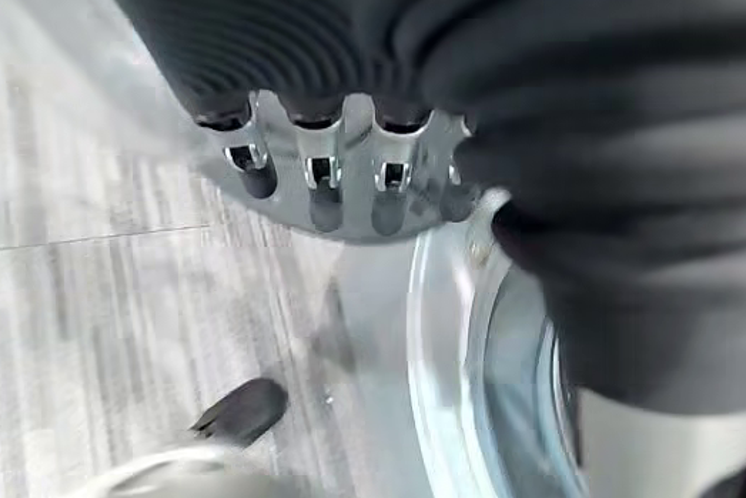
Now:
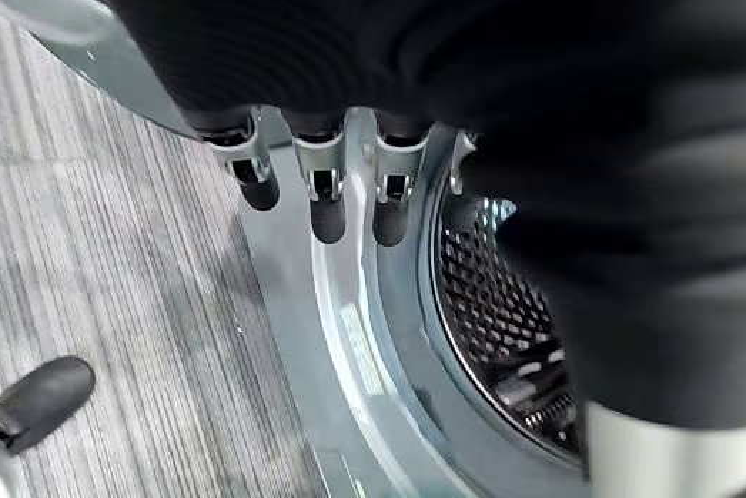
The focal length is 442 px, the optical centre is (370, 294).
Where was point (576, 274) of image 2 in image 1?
on the gripper
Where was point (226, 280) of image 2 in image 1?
[320, 347]
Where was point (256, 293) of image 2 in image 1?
[348, 362]
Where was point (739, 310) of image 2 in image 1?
on the gripper
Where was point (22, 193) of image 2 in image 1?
[140, 263]
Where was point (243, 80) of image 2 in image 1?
on the gripper
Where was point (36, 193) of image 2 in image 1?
[152, 262]
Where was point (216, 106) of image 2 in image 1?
on the gripper
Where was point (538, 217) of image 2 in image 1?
on the gripper
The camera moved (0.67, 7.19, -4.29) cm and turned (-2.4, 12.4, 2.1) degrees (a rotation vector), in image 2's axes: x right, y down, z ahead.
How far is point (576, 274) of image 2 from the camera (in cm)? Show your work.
Same point in image 1: it moves with the camera, so can't triangulate
Depth by eye ≈ 6.0 cm
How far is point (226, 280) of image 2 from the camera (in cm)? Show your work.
Same point in image 1: (320, 347)
Lens distortion: small
Without the rotation = (320, 347) rotated by (2.4, -12.4, -2.1) degrees = (221, 334)
Shift in y = 334 - 280 = 54 px
Pixels from centre = 334 - 294 = 40 px
Depth = (focal length · move down - pixels from centre · move ahead) / shift = (442 · 7.19 - 40 · (-4.29)) / 54 = (3177.98 - (-171.6)) / 54 = 3349.58 / 54 = 62.0 cm
